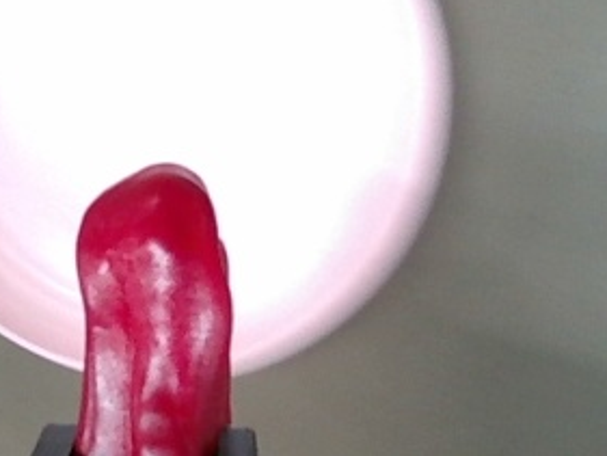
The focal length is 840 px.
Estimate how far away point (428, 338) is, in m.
0.298
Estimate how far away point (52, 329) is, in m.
0.307
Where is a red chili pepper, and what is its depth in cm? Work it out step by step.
Pixel: (152, 258)
Edge pixels: (79, 429), (216, 439)
Apparent size = sqrt((216 - 79)**2 + (439 - 429)**2) = 137 px
Real size ~ 2.3 cm
Distance from the camera = focal length * real size / apparent size = 840 * 2.3 / 137 = 14.1 cm
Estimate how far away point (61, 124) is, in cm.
30.6
